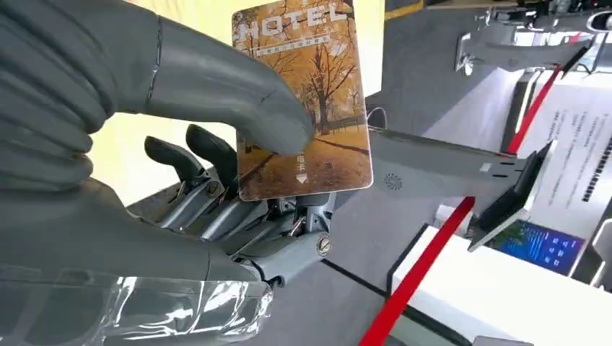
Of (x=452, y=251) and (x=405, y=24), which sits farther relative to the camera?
(x=452, y=251)

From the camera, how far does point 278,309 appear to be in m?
1.987

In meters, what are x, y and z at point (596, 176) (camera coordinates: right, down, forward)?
(5.552, 0.021, 5.915)

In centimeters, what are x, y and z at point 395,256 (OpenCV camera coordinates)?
(98.1, 89.4, 342.5)

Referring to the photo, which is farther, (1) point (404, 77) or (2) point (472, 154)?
(1) point (404, 77)

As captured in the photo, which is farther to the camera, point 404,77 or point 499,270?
point 499,270

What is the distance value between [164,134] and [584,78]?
7.624 m

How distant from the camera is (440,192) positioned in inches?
51.77

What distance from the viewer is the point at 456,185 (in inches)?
49.15

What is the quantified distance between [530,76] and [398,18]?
18.189 feet

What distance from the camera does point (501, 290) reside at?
303.5 cm

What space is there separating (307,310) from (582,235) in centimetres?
697.4

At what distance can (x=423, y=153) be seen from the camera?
1.413 meters

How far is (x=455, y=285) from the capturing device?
10.326 ft

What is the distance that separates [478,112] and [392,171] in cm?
393.3

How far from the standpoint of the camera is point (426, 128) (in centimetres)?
306.8

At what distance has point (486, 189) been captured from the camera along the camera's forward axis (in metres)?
1.177
